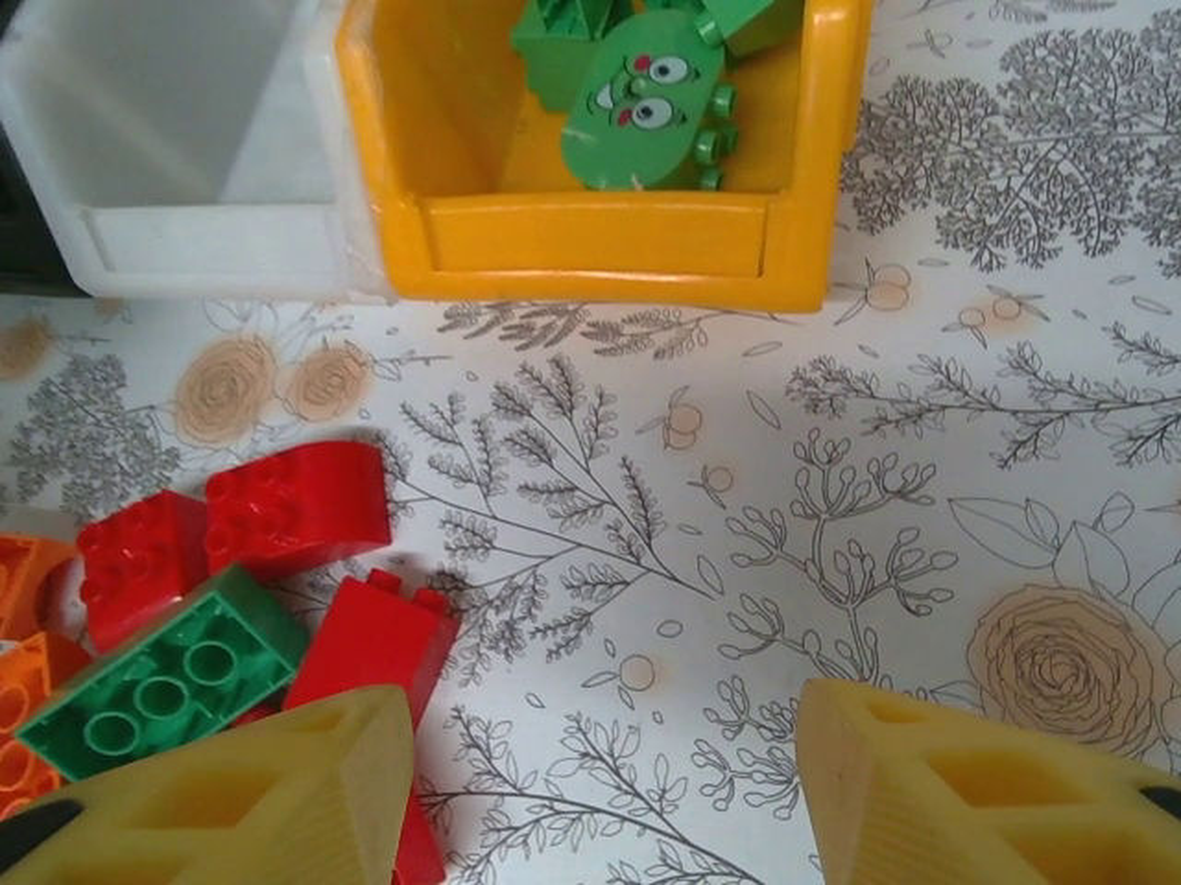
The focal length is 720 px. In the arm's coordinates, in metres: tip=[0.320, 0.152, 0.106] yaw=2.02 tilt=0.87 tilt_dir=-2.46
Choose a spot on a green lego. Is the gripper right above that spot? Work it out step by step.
Green lego: pixel (224, 649)
Going straight down, the gripper lands at: (699, 730)
Offset right in the picture ≈ -0.124 m
Offset up in the picture ≈ 0.022 m
Picture right, in the arm's axes = (cos(yaw), sin(yaw)) = (cos(2.02), sin(2.02)) = (-0.434, 0.901)
Picture up, in the arm's axes = (-sin(yaw), cos(yaw)) = (-0.901, -0.434)
Move = offset right × picture right + offset up × picture up = -0.124 × (-0.434, 0.901) + 0.022 × (-0.901, -0.434) = (0.034, -0.121) m
Target = tip + move = (0.320, 0.152) + (0.034, -0.121) = (0.354, 0.031) m
Length of the move = √(0.034² + (-0.121)²) = 0.126 m
Lined up (within 0.02 m)? 0.126 ≥ 0.02, so no
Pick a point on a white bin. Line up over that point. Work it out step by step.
White bin: pixel (178, 128)
Going straight down, the gripper lands at: (699, 730)
Offset right in the picture ≈ -0.166 m
Offset up in the picture ≈ 0.200 m
Picture right, in the arm's axes = (cos(yaw), sin(yaw)) = (cos(2.02), sin(2.02)) = (-0.434, 0.901)
Picture up, in the arm's axes = (-sin(yaw), cos(yaw)) = (-0.901, -0.434)
Move = offset right × picture right + offset up × picture up = -0.166 × (-0.434, 0.901) + 0.200 × (-0.901, -0.434) = (-0.108, -0.236) m
Target = tip + move = (0.320, 0.152) + (-0.108, -0.236) = (0.212, -0.084) m
Length of the move = √((-0.108)² + (-0.236)²) = 0.260 m
Already lined up (within 0.02 m)? 0.260 ≥ 0.02, so no
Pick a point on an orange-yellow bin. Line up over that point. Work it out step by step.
Orange-yellow bin: pixel (482, 211)
Going straight down, the gripper lands at: (699, 730)
Offset right in the picture ≈ -0.041 m
Offset up in the picture ≈ 0.126 m
Picture right, in the arm's axes = (cos(yaw), sin(yaw)) = (cos(2.02), sin(2.02)) = (-0.434, 0.901)
Picture up, in the arm's axes = (-sin(yaw), cos(yaw)) = (-0.901, -0.434)
Move = offset right × picture right + offset up × picture up = -0.041 × (-0.434, 0.901) + 0.126 × (-0.901, -0.434) = (-0.096, -0.092) m
Target = tip + move = (0.320, 0.152) + (-0.096, -0.092) = (0.224, 0.060) m
Length of the move = √((-0.096)² + (-0.092)²) = 0.133 m
Already lined up (within 0.02 m)? 0.133 ≥ 0.02, so no
